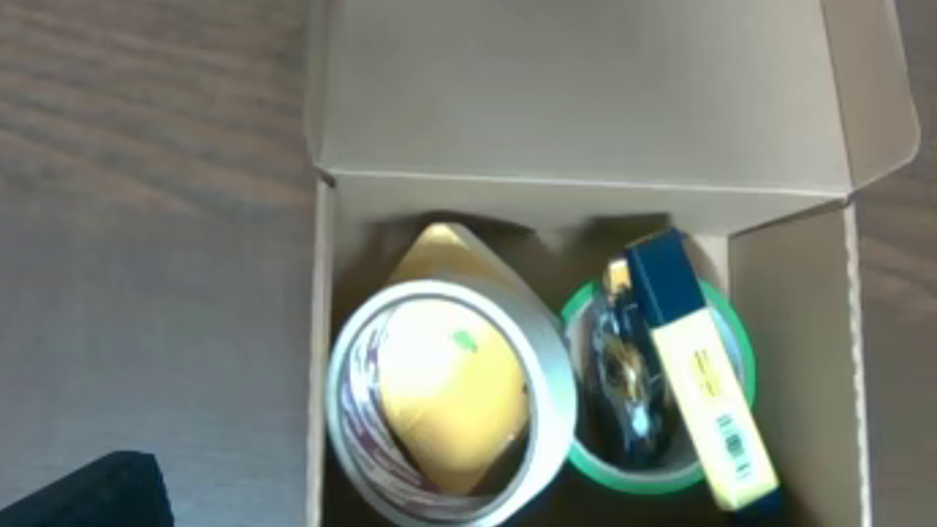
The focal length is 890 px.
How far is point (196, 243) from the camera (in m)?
0.356
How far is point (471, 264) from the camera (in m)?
0.327
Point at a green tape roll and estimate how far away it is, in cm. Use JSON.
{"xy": [636, 484], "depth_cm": 33.8}
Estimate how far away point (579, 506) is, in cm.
37.9
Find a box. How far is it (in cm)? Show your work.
Position in the image: (607, 66)
Edge pixels: (319, 182), (873, 182)
Size in pixels = 873 - 319 = 554 px
True size ≈ 19.5 cm
Depth = focal length × true size / size in pixels = 890 × 19.5 / 554 = 31.3 cm
